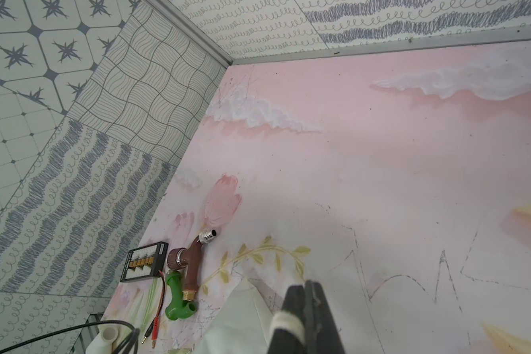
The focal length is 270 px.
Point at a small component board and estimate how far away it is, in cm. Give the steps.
Pixel: (144, 263)
Endpoints: (142, 246), (146, 277)
Apparent size = √((146 - 142)² + (277 - 246)²) = 31 px
True size ≈ 7.4 cm
Depth = focal length × true size / apparent size = 270 × 7.4 / 31 = 64.5 cm
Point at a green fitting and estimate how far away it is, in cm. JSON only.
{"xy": [179, 310], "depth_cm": 46.8}
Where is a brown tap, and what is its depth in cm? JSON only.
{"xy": [181, 257], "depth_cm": 51.1}
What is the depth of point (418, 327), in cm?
28.0
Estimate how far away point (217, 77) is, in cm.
84.5
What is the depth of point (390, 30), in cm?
46.4
